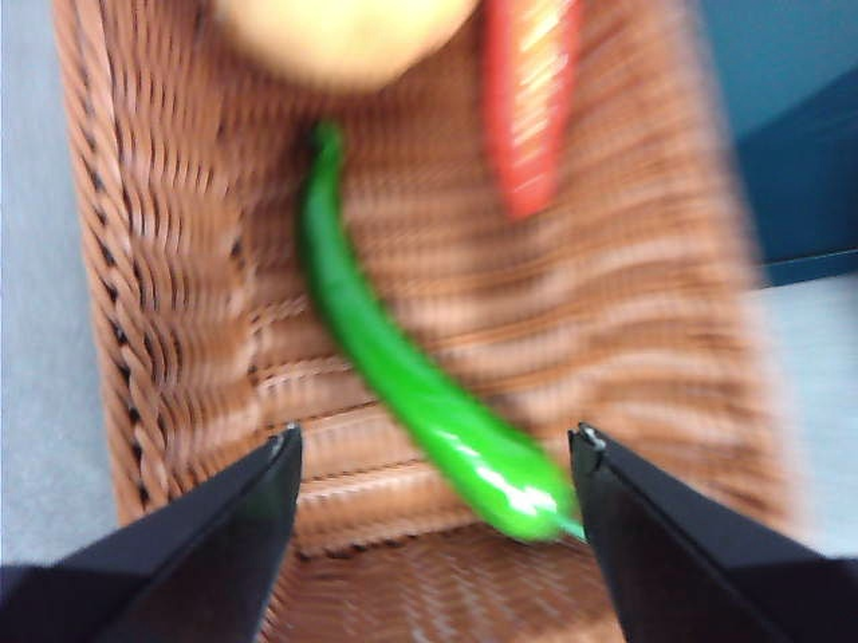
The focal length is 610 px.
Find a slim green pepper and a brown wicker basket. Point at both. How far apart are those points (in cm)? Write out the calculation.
Slim green pepper: at (409, 377), depth ≈ 19.8 cm
Brown wicker basket: at (162, 268), depth ≈ 17.9 cm
Gap in the image plane ≈ 7.9 cm
Depth gap = 19.8 - 17.9 = 1.9 cm
Straight-line distance = √(gap in the image plane² + depth gap²) = √(7.9² + 1.9²) = 8.1 cm
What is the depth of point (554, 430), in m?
0.23
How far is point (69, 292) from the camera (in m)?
0.22
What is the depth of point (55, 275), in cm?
21.7
